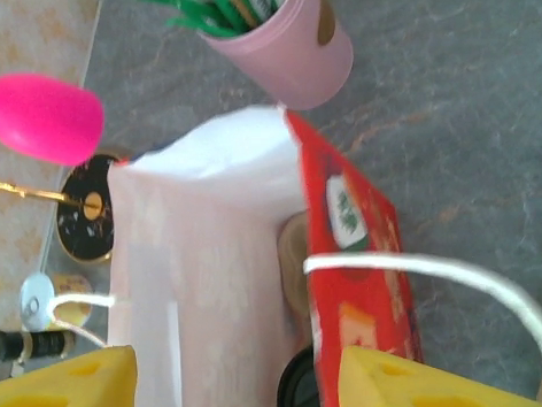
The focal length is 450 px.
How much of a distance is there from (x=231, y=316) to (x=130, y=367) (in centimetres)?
25.6

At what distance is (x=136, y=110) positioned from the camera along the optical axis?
620 mm

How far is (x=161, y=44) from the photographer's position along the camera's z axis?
24.48 inches

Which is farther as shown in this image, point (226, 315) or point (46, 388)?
point (226, 315)

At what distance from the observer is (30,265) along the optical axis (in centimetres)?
72.3

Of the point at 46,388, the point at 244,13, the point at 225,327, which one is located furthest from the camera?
the point at 244,13

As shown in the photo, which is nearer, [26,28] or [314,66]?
[314,66]

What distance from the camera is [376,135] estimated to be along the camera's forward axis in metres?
0.462

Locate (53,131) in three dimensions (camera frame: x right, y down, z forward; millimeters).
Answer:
(-201, -66, 399)

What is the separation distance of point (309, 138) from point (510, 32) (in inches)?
12.46

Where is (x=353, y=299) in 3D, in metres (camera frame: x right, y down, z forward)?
(0.039, 0.046, 0.217)

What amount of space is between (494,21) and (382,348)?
34.8 centimetres

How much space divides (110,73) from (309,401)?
55.1 centimetres

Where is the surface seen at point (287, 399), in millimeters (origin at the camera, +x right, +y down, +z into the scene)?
(11, 137, 317)

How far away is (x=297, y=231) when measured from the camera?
0.435 m

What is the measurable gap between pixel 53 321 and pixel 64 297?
1.71 inches

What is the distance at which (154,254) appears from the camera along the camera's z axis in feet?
0.857

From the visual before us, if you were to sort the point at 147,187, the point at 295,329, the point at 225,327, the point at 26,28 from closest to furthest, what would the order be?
the point at 147,187, the point at 225,327, the point at 295,329, the point at 26,28

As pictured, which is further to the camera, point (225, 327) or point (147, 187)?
point (225, 327)

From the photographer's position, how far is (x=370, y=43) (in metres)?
0.482

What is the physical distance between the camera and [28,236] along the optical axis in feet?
2.338

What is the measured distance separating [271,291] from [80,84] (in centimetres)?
50.6

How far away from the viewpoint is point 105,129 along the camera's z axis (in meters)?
0.645
